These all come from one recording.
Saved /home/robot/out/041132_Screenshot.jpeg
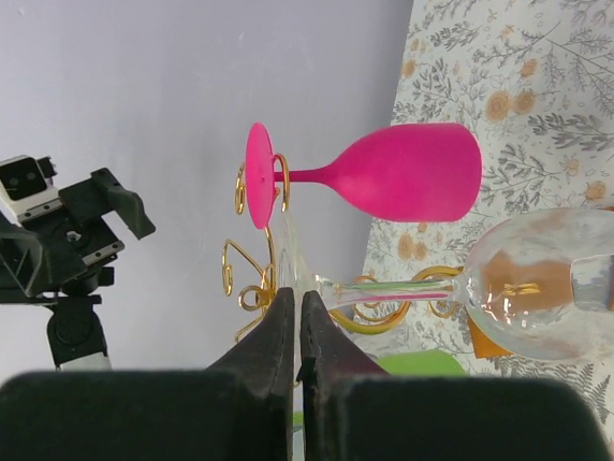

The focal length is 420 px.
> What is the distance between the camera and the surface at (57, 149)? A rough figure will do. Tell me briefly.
Roughly 643 mm.
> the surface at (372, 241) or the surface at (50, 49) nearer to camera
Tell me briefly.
Going with the surface at (50, 49).
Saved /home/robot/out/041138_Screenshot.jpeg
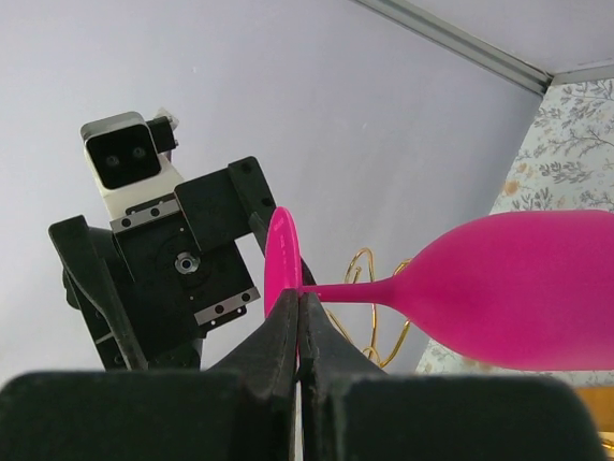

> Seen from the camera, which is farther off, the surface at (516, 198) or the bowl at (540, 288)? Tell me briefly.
The surface at (516, 198) is the more distant one.
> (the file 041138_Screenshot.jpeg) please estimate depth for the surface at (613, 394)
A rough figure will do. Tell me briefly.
Depth: 458 mm.
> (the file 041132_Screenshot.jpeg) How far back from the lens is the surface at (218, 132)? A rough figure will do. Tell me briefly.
Close to 724 mm.
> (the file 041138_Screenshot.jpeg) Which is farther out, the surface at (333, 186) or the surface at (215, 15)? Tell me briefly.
That's the surface at (333, 186).
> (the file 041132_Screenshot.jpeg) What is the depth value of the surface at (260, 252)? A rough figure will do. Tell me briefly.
The camera is 818 mm from the surface at (260, 252).
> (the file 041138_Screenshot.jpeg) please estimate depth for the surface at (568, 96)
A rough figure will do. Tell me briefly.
Close to 706 mm.
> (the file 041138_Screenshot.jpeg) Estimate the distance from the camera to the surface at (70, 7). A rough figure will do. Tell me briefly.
638 mm, roughly.
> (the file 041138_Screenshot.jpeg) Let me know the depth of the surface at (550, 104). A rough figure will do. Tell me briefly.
It's roughly 741 mm from the lens.
